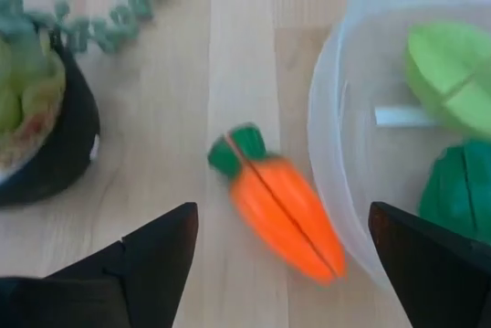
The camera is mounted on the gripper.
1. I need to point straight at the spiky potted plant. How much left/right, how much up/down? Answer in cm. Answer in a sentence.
Pointing the fingers straight at the spiky potted plant calls for a shift of 10.5 cm left and 3.7 cm up.
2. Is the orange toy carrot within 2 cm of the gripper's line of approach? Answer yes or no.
yes
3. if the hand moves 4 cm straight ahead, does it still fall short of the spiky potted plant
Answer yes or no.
no
